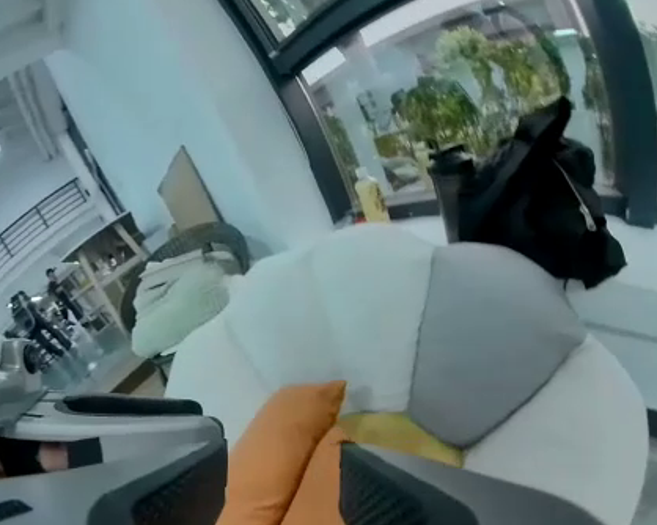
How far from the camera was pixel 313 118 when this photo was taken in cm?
87.5

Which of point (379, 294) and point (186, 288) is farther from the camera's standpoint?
point (186, 288)

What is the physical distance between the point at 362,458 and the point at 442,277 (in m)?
0.360

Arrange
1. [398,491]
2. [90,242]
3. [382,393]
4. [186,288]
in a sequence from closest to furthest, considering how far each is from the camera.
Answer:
[398,491] → [382,393] → [186,288] → [90,242]

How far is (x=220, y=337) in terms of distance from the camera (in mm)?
480

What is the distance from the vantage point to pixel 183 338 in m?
0.522

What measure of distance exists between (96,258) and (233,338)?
66.66 inches

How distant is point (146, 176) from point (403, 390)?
170.9 centimetres

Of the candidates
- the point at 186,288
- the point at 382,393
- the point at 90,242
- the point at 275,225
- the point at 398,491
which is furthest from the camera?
the point at 90,242

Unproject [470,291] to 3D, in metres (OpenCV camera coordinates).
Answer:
(0.212, 0.034, 0.339)

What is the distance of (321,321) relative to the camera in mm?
470

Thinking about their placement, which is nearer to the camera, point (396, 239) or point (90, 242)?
point (396, 239)

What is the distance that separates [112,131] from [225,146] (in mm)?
1337

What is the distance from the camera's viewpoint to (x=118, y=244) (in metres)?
1.370

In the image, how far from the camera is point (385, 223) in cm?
47.7

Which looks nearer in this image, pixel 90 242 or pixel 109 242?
pixel 90 242

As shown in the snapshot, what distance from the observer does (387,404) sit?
41.0cm

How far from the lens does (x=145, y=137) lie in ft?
3.221

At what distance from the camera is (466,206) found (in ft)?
1.419

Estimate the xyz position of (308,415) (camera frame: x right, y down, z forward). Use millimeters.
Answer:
(-23, 232, 311)

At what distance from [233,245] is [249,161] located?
0.969ft

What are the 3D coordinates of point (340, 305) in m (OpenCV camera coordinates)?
(0.024, 0.082, 0.458)

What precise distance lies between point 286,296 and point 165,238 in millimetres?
1469
